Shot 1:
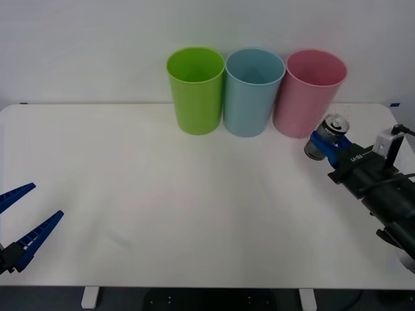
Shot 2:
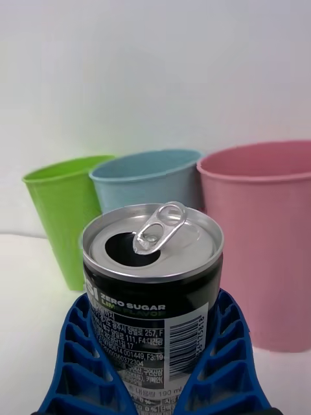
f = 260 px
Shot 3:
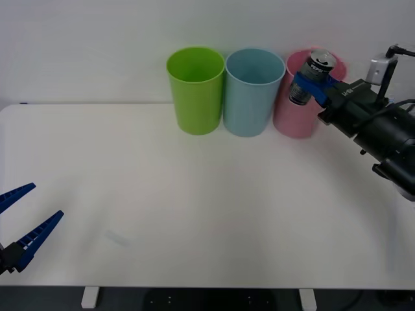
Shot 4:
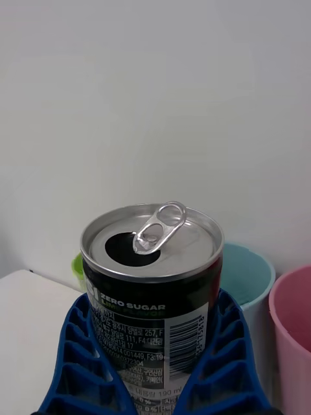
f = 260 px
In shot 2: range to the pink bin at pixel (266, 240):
25 cm
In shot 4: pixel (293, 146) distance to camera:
29 cm
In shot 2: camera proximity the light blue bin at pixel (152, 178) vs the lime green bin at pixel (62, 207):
the light blue bin
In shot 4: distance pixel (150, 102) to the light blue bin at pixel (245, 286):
30 cm
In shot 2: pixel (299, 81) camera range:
32 cm
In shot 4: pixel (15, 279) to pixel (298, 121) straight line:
97 cm
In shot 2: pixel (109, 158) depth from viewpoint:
50 cm
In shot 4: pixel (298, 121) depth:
28 cm
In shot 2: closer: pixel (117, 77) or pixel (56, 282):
pixel (117, 77)
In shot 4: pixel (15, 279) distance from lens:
90 cm
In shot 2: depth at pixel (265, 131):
36 cm
